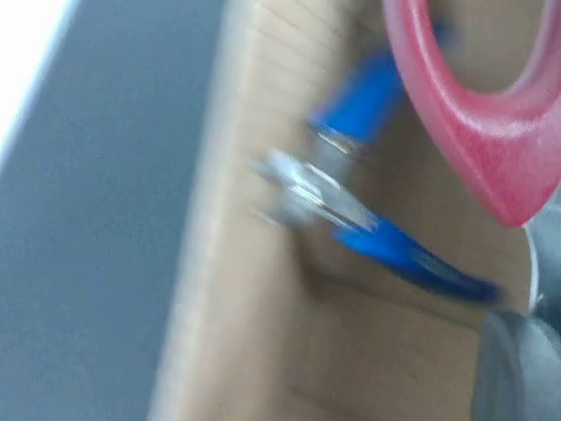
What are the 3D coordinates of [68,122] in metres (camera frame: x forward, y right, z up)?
(0.399, -0.109, 0.045)

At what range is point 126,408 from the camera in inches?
15.13

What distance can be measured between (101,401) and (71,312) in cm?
4.8

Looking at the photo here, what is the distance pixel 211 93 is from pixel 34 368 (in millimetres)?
172

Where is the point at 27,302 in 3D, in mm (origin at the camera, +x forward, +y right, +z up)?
(408, -133, -48)

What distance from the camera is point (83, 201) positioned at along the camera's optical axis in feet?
1.296

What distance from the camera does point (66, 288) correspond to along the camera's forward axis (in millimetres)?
399

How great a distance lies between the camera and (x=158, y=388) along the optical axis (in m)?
0.377

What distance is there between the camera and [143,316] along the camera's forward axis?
1.251 ft

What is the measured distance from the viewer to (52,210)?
0.402m

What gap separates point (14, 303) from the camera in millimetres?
411

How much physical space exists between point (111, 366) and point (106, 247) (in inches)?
2.37

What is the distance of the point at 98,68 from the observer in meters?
0.392

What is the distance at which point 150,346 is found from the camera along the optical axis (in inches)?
14.93

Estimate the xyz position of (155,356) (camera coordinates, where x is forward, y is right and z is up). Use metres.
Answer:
(0.378, -0.061, -0.072)

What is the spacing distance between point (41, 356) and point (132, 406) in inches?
2.36

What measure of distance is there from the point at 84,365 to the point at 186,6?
0.613 ft

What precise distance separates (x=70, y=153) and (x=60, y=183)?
1.7 cm
